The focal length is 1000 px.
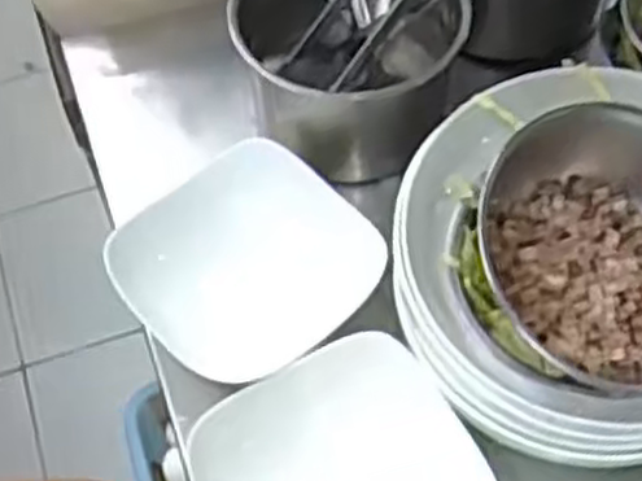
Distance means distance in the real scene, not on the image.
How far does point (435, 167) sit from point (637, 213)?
0.404 ft

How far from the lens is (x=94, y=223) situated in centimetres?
178.1

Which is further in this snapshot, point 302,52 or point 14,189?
point 14,189

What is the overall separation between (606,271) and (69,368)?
1.308 m

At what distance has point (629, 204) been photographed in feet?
1.804

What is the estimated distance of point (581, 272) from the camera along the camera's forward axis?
0.532 metres

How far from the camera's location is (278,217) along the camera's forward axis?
676mm

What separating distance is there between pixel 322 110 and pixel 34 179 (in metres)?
1.245

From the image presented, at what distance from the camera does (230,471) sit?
22.28 inches

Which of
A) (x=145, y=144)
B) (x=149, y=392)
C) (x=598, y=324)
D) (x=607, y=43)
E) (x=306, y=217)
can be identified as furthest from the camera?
(x=149, y=392)

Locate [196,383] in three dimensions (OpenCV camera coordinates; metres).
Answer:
(-0.078, 0.089, 0.622)

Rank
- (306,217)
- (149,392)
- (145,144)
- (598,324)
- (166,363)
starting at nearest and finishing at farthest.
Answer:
1. (598,324)
2. (166,363)
3. (306,217)
4. (145,144)
5. (149,392)

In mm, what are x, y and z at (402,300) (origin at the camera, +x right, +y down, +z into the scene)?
(49, 36, 593)

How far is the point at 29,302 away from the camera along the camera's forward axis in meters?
1.740

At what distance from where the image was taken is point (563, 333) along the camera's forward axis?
51.9 cm

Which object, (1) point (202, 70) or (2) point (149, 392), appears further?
(2) point (149, 392)

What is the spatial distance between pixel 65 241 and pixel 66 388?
259 mm

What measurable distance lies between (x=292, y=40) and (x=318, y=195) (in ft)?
0.484

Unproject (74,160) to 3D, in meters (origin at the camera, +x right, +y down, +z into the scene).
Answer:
(-0.435, -0.142, 1.782)

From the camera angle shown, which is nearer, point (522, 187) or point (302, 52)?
point (522, 187)

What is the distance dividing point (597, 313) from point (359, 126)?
22.4cm

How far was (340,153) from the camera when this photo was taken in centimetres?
70.3

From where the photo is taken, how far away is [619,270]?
1.752 feet
